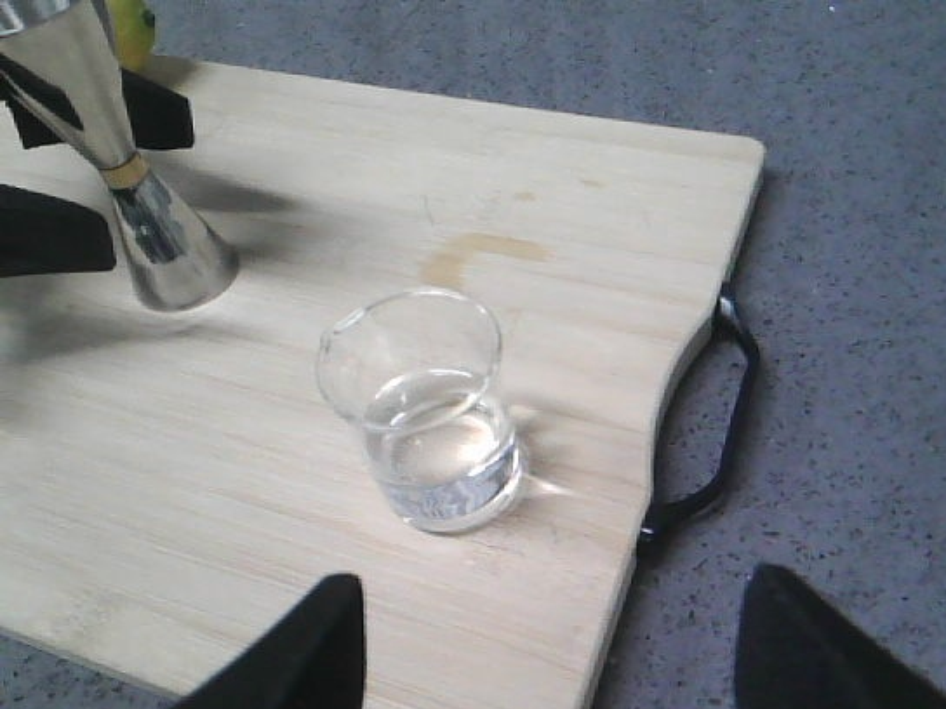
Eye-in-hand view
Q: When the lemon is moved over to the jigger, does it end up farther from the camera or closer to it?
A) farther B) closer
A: B
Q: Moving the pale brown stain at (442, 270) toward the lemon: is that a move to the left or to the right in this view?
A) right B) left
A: B
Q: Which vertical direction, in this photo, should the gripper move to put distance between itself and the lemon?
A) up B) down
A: B
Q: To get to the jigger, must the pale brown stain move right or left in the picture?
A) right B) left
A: B
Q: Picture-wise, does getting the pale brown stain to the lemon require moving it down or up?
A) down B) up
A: B
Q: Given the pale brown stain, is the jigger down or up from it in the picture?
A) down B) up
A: B
